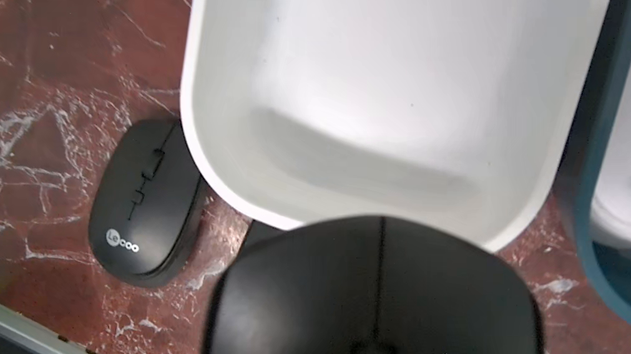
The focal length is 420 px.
gripper opening for the black mouse located at [144, 218] (centimetres) = 6.1
